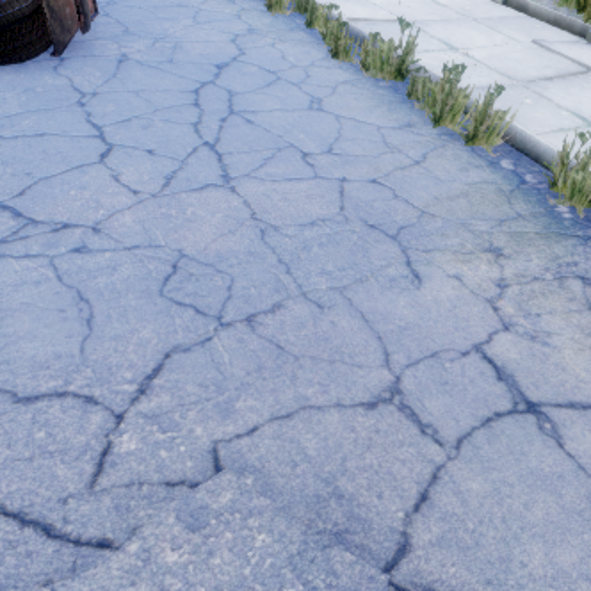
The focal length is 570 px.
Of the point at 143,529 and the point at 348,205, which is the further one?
the point at 348,205

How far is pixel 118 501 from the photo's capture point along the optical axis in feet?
6.37

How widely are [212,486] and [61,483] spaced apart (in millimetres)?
562

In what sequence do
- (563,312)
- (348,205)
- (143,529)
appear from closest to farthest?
(143,529) → (563,312) → (348,205)

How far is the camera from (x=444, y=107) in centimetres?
471

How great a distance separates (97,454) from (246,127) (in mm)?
3057

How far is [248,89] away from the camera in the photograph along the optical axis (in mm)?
5090

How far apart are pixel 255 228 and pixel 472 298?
1.29 m

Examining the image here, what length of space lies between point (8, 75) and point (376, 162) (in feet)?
10.0

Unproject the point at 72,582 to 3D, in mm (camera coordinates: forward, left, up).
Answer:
(1626, 676, -873)

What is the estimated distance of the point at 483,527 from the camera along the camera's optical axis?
1.98m

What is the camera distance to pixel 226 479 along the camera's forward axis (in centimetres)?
191

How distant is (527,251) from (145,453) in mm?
2543

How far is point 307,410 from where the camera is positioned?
92.3 inches

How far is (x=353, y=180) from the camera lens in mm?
3986

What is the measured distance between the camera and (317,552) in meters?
1.74

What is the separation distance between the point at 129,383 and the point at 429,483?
130 centimetres

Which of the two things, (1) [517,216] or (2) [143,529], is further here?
(1) [517,216]

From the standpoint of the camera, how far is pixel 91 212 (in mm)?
3387

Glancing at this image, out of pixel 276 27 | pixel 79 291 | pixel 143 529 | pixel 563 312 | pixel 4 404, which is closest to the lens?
pixel 143 529

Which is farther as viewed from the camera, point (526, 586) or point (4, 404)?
point (4, 404)

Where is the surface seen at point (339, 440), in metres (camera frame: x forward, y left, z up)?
(2.23, -0.18, -0.59)

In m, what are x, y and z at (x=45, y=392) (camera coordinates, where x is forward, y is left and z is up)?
(2.30, 1.02, -0.41)
